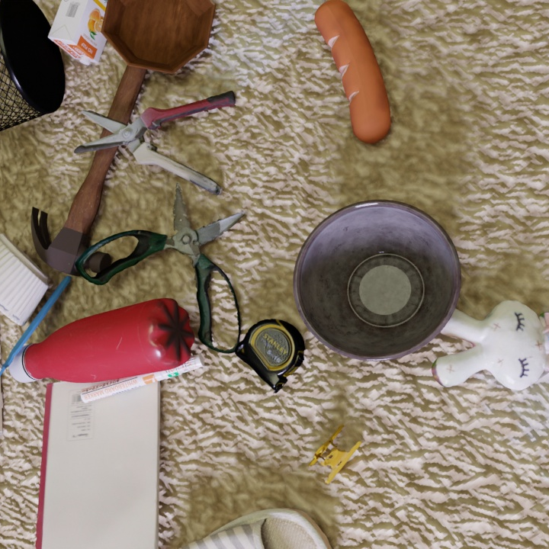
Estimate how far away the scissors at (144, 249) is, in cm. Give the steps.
Edges: (80, 255), (239, 342)
Real size across the view ≈ 19.7 cm
Size in pixels = √((239 - 80)² + (342 - 255)²) = 181 px
Focal length ≈ 700 px
Distance = focal length × real size / size in pixels = 700 × 19.7 / 181 = 76.2 cm
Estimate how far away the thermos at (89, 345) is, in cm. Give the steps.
Edges: (9, 372), (190, 326)
Real size across the view ≈ 20.4 cm
Size in pixels = √((190 - 9)² + (372 - 326)²) = 187 px
Distance = focal length × real size / size in pixels = 700 × 20.4 / 187 = 76.4 cm
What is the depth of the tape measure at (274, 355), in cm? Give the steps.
Edges: (251, 327), (296, 369)
Real size across the view ≈ 6.2 cm
Size in pixels = √((296 - 251)² + (369 - 327)²) = 62 px
Distance = focal length × real size / size in pixels = 700 × 6.2 / 62 = 70.0 cm
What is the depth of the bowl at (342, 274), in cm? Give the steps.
Edges: (293, 280), (461, 280)
Real size across the view ≈ 15.5 cm
Size in pixels = 461 - 293 = 168 px
Distance = focal length × real size / size in pixels = 700 × 15.5 / 168 = 64.6 cm
